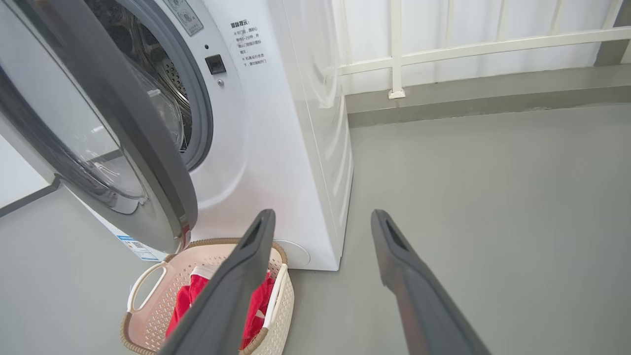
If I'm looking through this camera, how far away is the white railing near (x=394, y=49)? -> 97.1 centimeters
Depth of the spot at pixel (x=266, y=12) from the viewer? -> 25.7 centimeters
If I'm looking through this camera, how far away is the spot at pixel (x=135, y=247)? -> 64.7 centimeters
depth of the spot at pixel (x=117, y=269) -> 72.5 centimeters
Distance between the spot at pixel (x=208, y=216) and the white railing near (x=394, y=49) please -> 94.0 centimeters
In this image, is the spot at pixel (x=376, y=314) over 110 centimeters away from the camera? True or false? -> False
